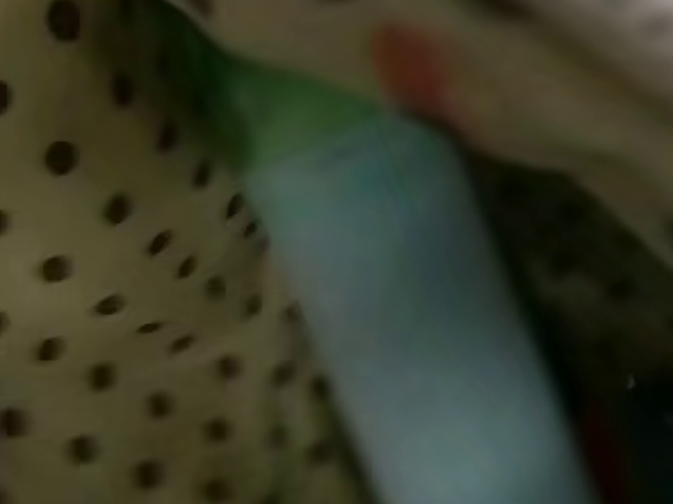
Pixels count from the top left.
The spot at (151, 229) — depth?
Somewhere near 10.2 cm.
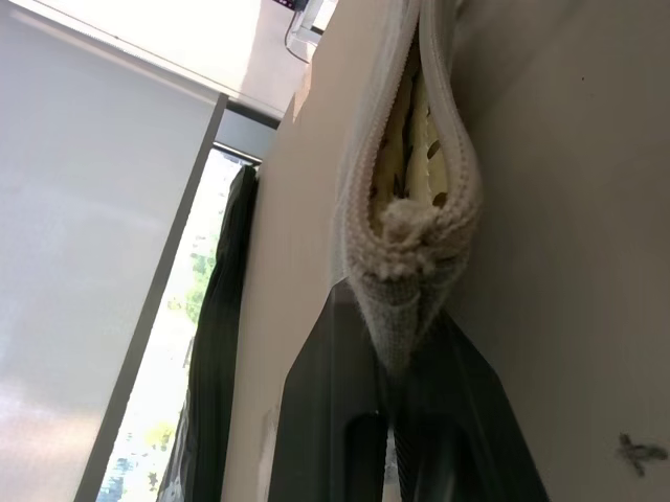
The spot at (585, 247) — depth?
Somewhere near 9.8 cm.
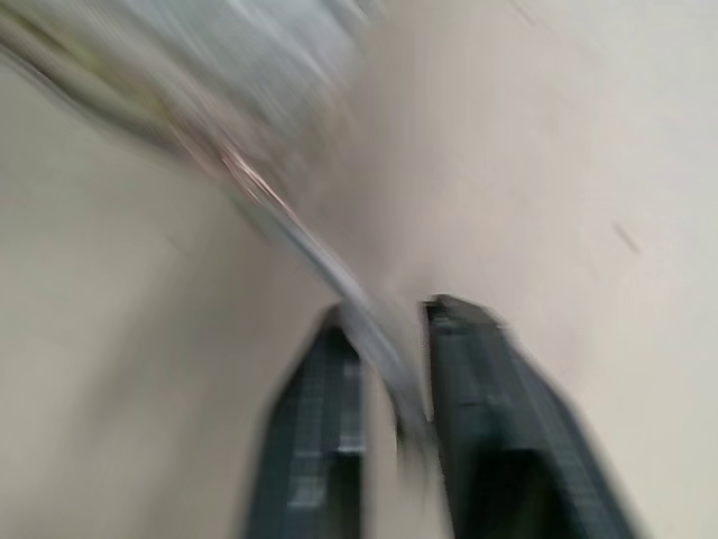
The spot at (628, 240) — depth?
Somewhere near 12.9 cm.
